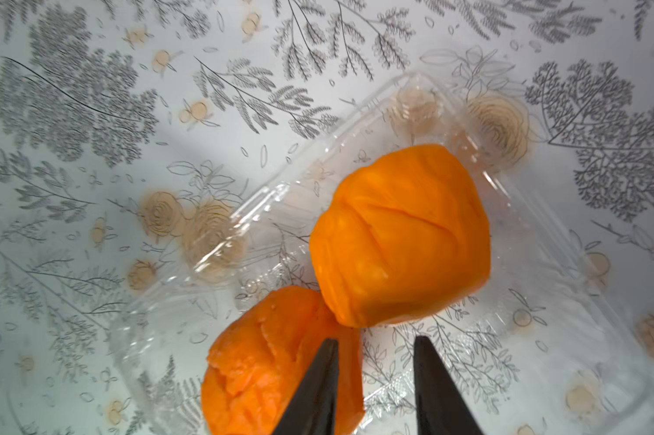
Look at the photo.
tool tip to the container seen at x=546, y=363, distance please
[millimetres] 103 mm from the fingertips.
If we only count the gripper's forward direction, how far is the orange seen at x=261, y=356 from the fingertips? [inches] 0.4 in or so.
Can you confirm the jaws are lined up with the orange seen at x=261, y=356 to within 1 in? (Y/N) N
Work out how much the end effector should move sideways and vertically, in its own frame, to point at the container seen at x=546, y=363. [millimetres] It's 85 mm right and 49 mm down.
